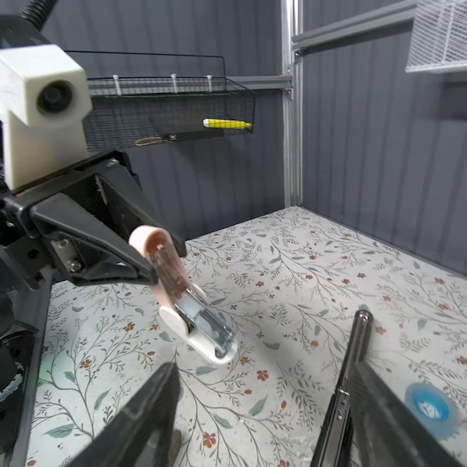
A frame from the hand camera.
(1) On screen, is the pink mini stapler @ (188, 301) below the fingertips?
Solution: No.
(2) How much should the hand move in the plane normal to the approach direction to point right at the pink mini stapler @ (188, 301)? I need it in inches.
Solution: 2.2 in to the left, 1.8 in down.
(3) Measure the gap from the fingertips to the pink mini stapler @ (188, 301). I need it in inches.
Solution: Around 4.5 in.
